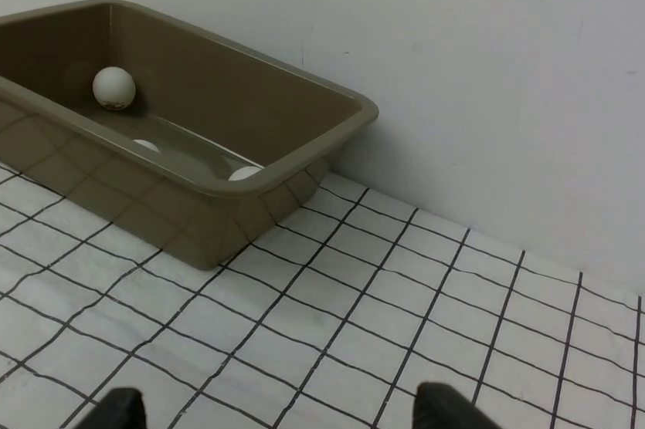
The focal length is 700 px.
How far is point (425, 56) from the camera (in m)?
0.568
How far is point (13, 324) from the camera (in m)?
0.432
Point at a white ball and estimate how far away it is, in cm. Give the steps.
Position in the image: (114, 87)
Opposite edges: (99, 103), (128, 73)
Apparent span = √((128 - 99)² + (103 - 73)²) = 42 px
Physical span ≈ 3.9 cm
Distance = focal length × physical span / apparent span = 700 × 3.9 / 42 = 65.0 cm
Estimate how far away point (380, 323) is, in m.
0.484
